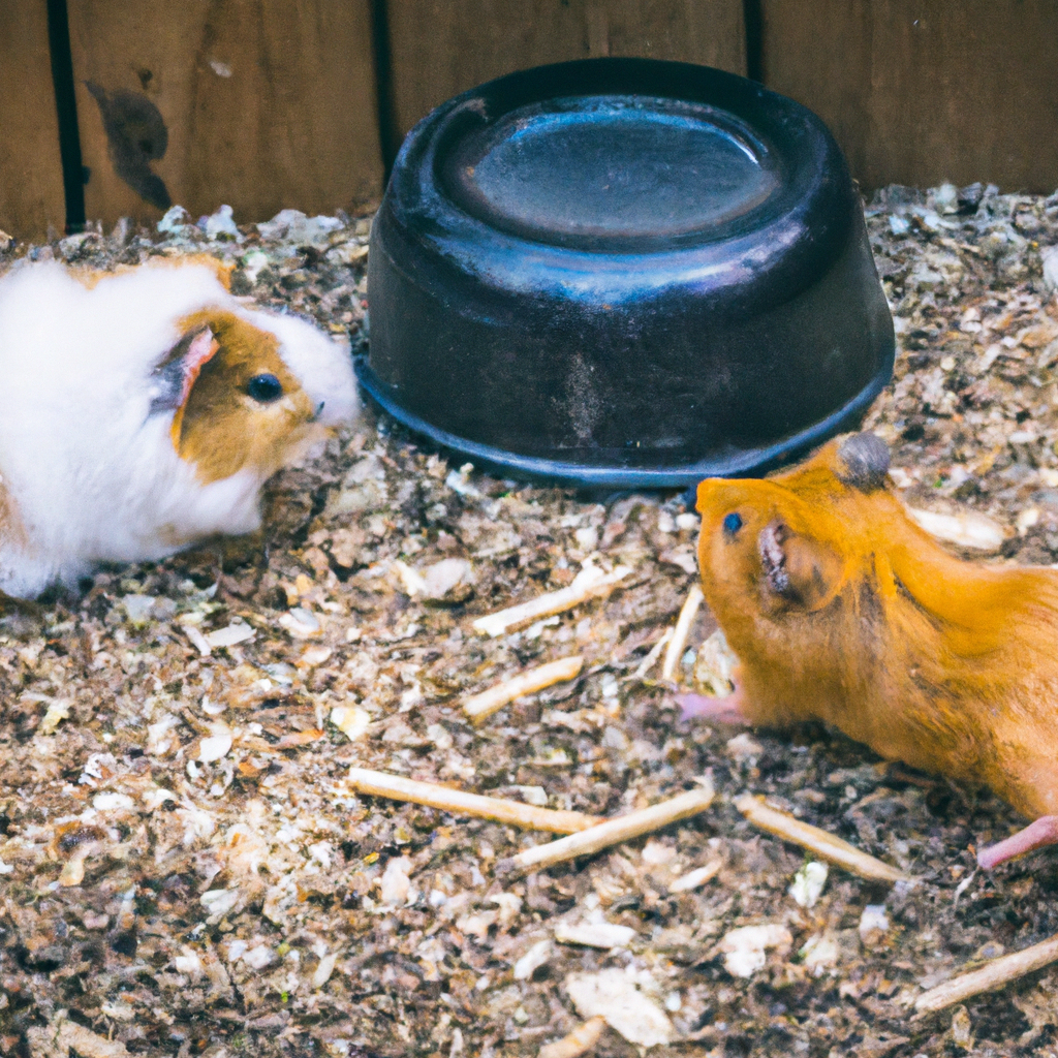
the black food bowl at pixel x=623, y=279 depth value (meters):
0.52
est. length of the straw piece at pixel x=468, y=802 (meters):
0.07
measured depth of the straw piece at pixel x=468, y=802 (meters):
0.48
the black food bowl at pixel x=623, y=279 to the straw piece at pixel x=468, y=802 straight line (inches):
6
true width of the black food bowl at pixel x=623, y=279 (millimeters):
159
